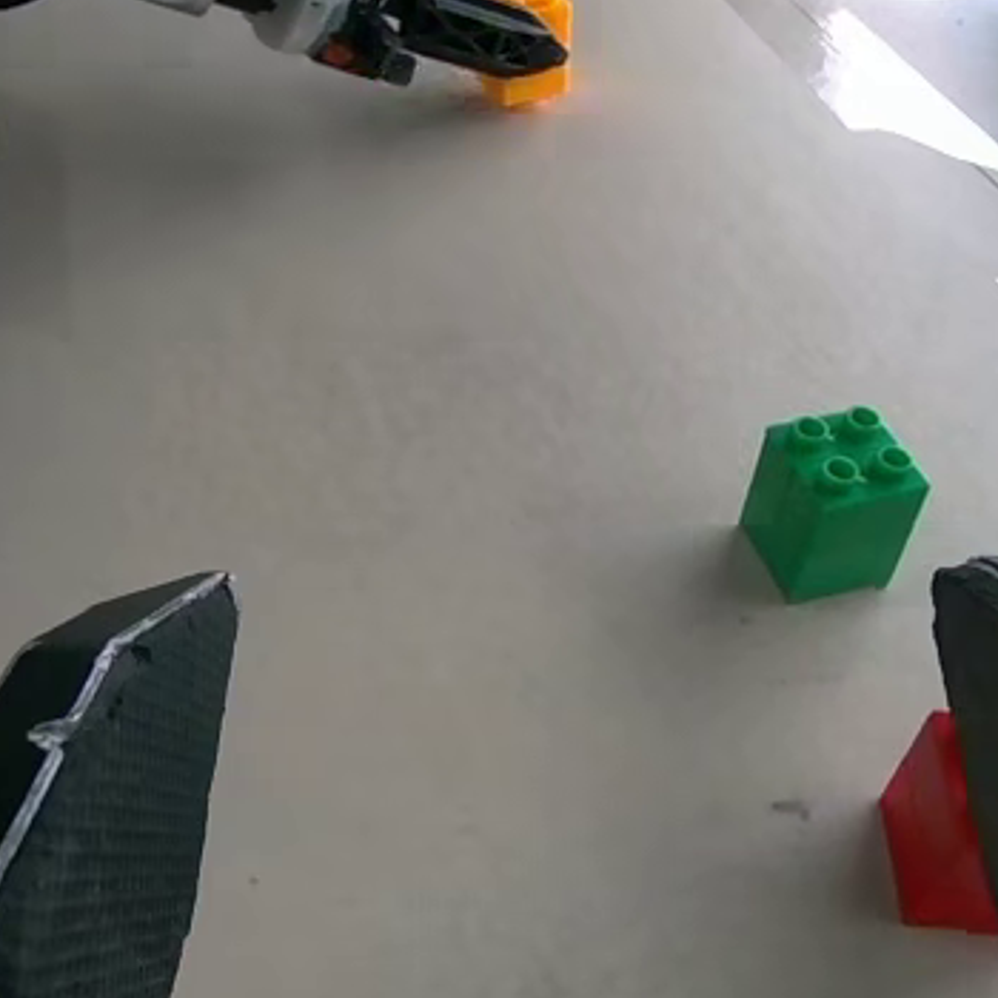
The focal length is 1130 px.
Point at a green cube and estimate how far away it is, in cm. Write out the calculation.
Pixel: (836, 494)
Opposite edges: (741, 520), (926, 486)
Size in the image = sqrt((926 - 741)^2 + (520 - 486)^2) = 188 px
Real size: about 5.0 cm
Distance from the camera = focal length * real size / size in the image = 1130 * 5.0 / 188 = 30.1 cm
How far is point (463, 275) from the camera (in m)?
0.391
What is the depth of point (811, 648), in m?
0.284
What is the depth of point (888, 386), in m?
0.358
